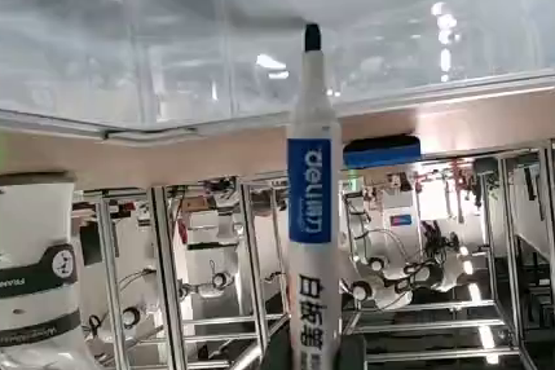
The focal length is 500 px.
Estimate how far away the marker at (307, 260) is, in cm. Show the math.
Physical size ~ 1.3 cm
Endpoints: (286, 260), (337, 260)
Size in the image = 337 - 286 = 51 px
Depth = focal length * physical size / size in the image = 500 * 1.3 / 51 = 12.7 cm
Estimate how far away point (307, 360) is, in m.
0.138
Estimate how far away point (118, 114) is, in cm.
24.1
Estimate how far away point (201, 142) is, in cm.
47.8
